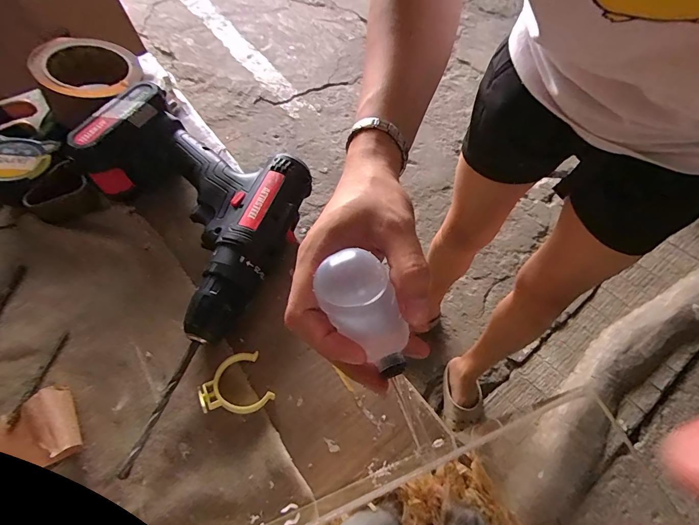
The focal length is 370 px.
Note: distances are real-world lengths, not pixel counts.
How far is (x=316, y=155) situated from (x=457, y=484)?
1.367 meters

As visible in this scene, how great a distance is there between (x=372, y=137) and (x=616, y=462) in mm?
1142

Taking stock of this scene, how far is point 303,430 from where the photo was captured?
267mm

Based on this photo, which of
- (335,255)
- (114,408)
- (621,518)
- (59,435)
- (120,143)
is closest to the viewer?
(335,255)

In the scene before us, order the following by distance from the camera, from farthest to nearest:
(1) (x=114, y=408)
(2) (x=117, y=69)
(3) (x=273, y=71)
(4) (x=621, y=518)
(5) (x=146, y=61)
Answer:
(3) (x=273, y=71) → (4) (x=621, y=518) → (5) (x=146, y=61) → (2) (x=117, y=69) → (1) (x=114, y=408)

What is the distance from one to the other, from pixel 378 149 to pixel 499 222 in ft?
1.583

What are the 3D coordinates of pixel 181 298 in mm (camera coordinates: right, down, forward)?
(-148, 32, 322)

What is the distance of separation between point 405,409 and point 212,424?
14.2 cm

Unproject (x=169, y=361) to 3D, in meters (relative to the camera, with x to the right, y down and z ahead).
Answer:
(-0.142, 0.078, 0.289)

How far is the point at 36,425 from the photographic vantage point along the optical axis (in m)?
0.239

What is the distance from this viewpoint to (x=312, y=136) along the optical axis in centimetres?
152.4

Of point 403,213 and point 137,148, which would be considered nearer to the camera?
point 403,213

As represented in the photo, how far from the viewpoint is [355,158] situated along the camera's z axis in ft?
0.845

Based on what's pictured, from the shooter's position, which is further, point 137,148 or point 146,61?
point 146,61

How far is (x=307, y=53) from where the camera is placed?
6.084 feet

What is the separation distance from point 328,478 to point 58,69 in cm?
48.0

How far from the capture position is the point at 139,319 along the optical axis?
30.8cm

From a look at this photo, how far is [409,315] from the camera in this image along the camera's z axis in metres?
0.208

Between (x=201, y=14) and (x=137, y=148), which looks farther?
(x=201, y=14)

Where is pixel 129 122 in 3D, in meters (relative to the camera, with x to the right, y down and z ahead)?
(-0.201, -0.128, 0.334)

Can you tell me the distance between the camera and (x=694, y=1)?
0.706 ft

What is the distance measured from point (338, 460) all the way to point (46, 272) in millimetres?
299

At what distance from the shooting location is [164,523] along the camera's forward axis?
232 mm
